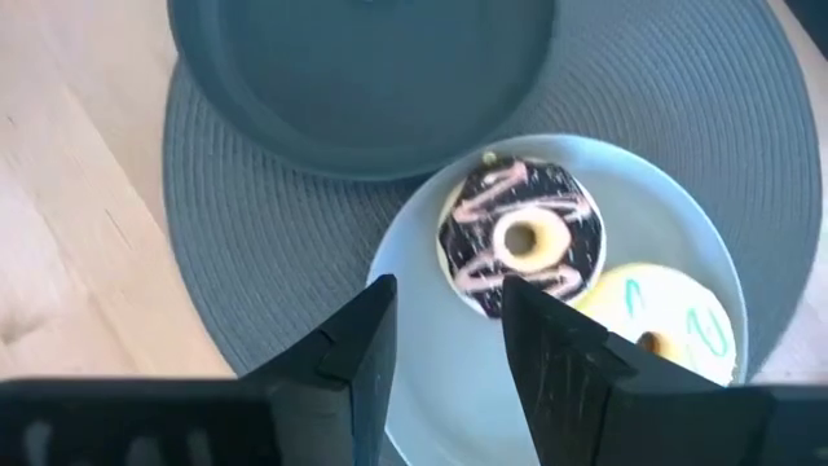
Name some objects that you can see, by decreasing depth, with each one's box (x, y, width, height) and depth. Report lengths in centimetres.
1. gray round placemat: [164, 0, 658, 374]; 24.7 cm
2. dark teal plate: [168, 0, 387, 180]; 22.7 cm
3. light blue plate: [367, 135, 381, 331]; 22.0 cm
4. chocolate frosted donut: [437, 153, 168, 165]; 20.3 cm
5. white frosted donut: [576, 264, 160, 122]; 19.9 cm

